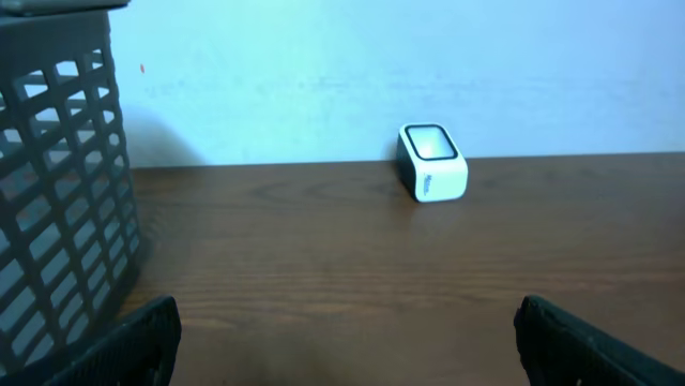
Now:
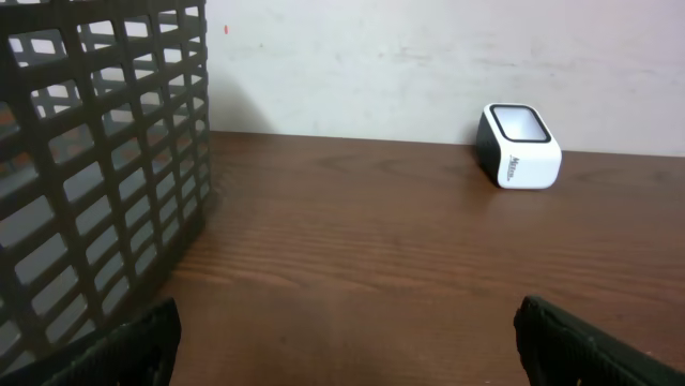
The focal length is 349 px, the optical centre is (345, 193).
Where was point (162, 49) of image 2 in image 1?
[71, 129]
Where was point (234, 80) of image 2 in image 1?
[157, 117]
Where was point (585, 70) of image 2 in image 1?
[483, 88]
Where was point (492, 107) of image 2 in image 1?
[407, 128]
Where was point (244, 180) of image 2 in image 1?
[176, 221]
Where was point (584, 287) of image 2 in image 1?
[487, 290]
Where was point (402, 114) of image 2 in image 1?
[328, 137]
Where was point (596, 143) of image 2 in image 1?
[500, 149]
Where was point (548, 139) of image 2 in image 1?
[455, 155]
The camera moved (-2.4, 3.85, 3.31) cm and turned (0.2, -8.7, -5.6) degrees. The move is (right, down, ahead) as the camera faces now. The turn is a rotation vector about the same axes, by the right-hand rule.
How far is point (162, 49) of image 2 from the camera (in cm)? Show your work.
Match in image 1: (71, 129)
Lens distortion: small
With the camera's turn undone = (71, 129) rotated by (-0.2, 8.7, 5.6) degrees = (155, 115)
Parallax in y = 115 - 49 = 66 px
Pixels from centre = 115 - 193 = -78 px
Depth = (focal length * move down - pixels from centre * move ahead) / parallax = (349 * 3.85 - (-78) * 3.31) / 66 = (1343.65 - (-258.18)) / 66 = 1601.83 / 66 = 24.3 cm
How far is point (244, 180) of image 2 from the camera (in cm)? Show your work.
Match in image 1: (176, 221)
Lens distortion: small
With the camera's turn undone = (176, 221) rotated by (-0.2, 8.7, 5.6) degrees = (235, 207)
Parallax in y = 207 - 180 = 27 px
Pixels from centre = 207 - 193 = 14 px
Depth = (focal length * move down - pixels from centre * move ahead) / parallax = (349 * 3.85 - 14 * 3.31) / 27 = (1343.65 - 46.34) / 27 = 1297.31 / 27 = 48.0 cm
